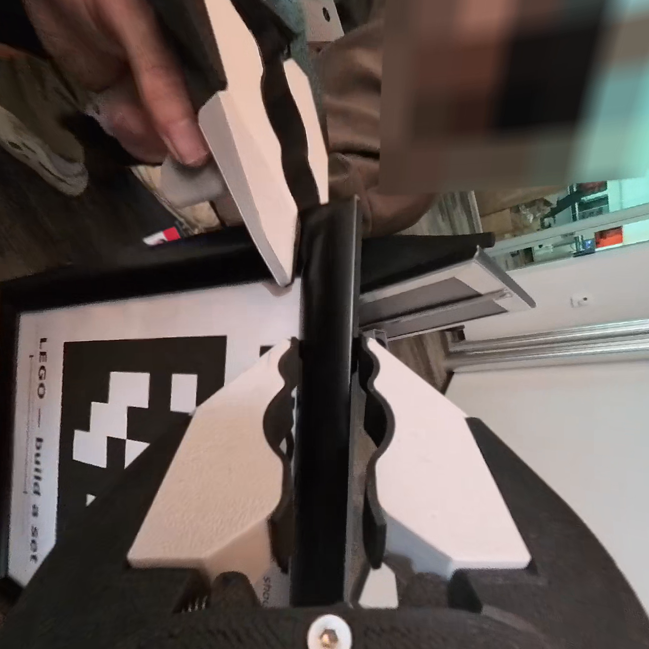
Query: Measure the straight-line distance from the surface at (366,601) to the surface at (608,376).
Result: roughly 2.312 m
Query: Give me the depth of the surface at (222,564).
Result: roughly 0.059 m
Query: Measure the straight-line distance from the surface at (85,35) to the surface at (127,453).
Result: roughly 0.194 m
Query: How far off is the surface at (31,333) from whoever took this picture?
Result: roughly 0.275 m
